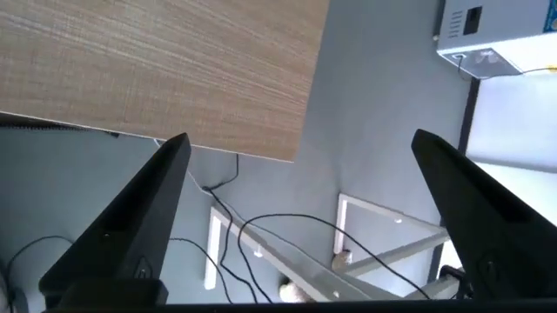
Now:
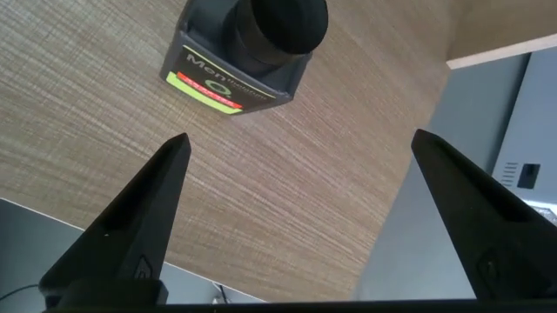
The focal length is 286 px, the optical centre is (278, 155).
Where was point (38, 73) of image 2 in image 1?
out of view
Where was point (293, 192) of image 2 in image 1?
[219, 49]
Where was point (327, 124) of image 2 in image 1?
out of view
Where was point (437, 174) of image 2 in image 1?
on the gripper
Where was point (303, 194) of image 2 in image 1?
[229, 49]
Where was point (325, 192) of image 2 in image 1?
[250, 44]
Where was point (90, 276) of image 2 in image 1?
on the gripper
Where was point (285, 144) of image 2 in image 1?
[195, 2]
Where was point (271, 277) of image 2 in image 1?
[223, 129]
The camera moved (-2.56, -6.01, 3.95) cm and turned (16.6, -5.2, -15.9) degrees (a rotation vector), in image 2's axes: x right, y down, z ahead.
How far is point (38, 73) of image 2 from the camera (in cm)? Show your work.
Match in image 1: out of view, so can't triangulate
Depth by eye ≈ 16.6 cm
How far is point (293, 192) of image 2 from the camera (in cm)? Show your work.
Match in image 1: (219, 49)
Lens distortion: small
Without the rotation = (219, 49) rotated by (-16.6, 5.2, 15.9) degrees = (266, 128)
Disparity in y = 128 - 192 = -64 px
Pixels from centre = 128 - 155 = -27 px
Depth = (focal length × move down - pixels from centre × move ahead) / disparity = (286 × (-6.01) - (-27) × 3.95) / (-64) = (-1718.86 - (-106.65)) / (-64) = -1612.21 / (-64) = 25.2 cm
